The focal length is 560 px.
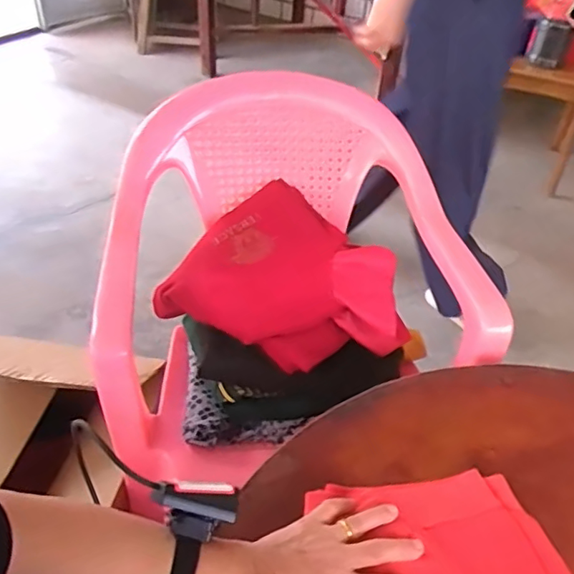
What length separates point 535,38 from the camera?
167.2 centimetres

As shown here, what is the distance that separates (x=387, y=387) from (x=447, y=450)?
9.9 cm

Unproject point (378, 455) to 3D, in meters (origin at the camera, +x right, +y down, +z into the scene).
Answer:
(0.096, 0.177, 0.591)

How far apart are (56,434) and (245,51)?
200.7 cm

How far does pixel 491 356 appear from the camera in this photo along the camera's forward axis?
0.737m

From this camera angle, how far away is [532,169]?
190.0 cm

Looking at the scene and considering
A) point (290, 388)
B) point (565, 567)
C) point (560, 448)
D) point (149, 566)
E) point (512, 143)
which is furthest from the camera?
point (512, 143)

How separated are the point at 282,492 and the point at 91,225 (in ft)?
4.284

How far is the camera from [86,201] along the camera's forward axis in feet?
5.903

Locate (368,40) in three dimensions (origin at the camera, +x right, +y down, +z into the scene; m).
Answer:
(0.143, -0.433, 0.988)

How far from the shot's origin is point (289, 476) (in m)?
0.574

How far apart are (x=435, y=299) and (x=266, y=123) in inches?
29.77

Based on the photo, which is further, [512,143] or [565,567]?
[512,143]

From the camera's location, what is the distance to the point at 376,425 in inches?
24.09

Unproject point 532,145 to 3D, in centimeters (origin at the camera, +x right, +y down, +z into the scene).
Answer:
(83.2, -48.0, 190.8)

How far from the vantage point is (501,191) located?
1.861 metres

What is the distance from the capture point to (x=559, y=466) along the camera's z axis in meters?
0.611

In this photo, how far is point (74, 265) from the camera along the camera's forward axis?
1520 millimetres

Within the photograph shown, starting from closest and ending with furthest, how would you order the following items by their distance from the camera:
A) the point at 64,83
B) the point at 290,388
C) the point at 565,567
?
the point at 565,567 → the point at 290,388 → the point at 64,83

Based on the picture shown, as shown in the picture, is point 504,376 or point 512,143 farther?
point 512,143

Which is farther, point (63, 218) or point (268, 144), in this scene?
point (63, 218)

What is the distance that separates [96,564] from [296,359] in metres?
0.386

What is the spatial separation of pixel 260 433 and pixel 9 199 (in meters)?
1.325
